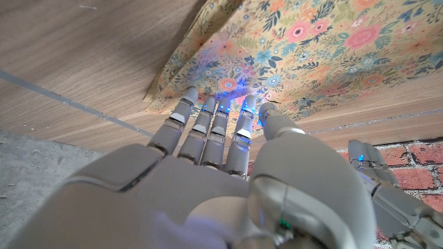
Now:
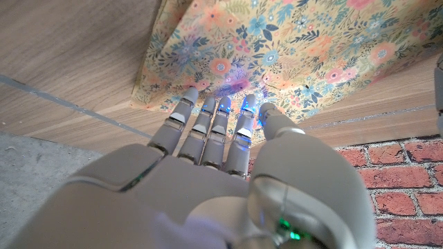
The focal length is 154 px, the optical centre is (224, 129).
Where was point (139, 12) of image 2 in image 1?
[173, 37]
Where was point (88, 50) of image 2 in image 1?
[123, 67]
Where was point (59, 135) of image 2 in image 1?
[80, 139]
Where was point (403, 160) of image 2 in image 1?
[408, 162]
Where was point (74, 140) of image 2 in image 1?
[92, 143]
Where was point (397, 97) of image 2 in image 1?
[402, 104]
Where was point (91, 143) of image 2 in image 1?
[107, 146]
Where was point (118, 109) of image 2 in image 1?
[139, 116]
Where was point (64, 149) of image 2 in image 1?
[81, 152]
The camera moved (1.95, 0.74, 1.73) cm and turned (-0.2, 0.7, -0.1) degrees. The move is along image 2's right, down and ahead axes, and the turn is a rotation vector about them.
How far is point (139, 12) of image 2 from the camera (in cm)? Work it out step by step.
In image 1: (173, 37)
Lens distortion: small, but non-square pixels can throw off triangulation
Estimated depth ≈ 12.2 cm
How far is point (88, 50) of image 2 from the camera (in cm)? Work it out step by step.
In image 1: (123, 67)
Lens distortion: small, but non-square pixels can throw off triangulation
Estimated depth ≈ 15.1 cm
